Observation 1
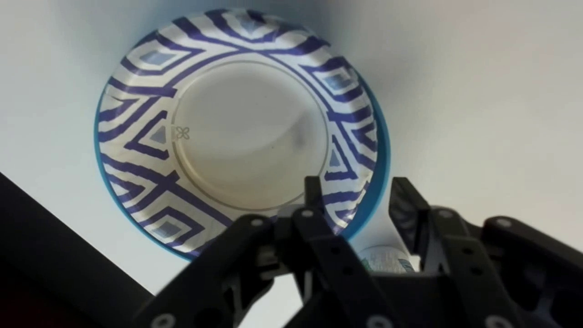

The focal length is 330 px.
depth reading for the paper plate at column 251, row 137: 219 mm
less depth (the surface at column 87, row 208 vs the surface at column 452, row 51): The surface at column 452, row 51
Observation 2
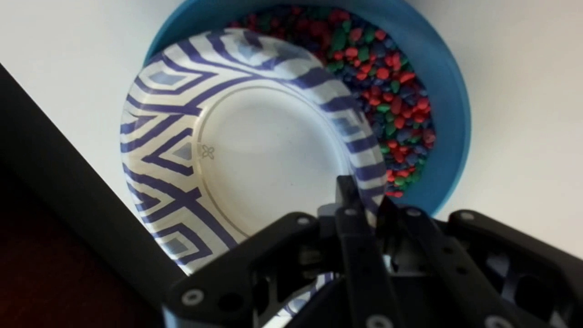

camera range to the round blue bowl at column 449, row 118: 167 mm
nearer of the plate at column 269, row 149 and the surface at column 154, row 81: The surface at column 154, row 81
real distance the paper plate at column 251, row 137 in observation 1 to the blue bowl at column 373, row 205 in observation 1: 90 mm
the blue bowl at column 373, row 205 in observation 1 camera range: 213 mm
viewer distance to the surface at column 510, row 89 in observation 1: 241 mm
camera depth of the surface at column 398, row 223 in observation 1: 157 mm
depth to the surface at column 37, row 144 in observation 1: 269 mm
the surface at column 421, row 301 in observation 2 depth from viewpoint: 87 mm
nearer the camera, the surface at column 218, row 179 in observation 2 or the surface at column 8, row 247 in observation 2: The surface at column 218, row 179 in observation 2
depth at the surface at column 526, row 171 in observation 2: 234 mm
